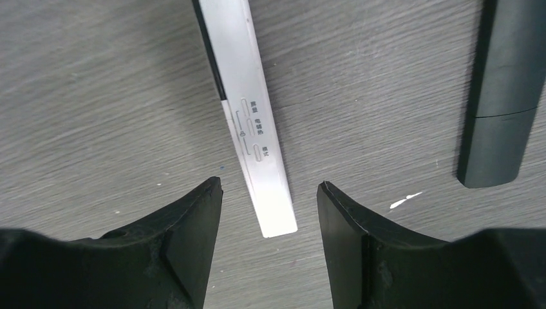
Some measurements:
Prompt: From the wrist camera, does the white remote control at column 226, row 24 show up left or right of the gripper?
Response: left

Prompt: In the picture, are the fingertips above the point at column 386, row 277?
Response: yes

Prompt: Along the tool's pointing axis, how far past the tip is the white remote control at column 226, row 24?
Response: 46 mm

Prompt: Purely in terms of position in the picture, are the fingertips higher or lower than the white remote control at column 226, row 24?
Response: lower

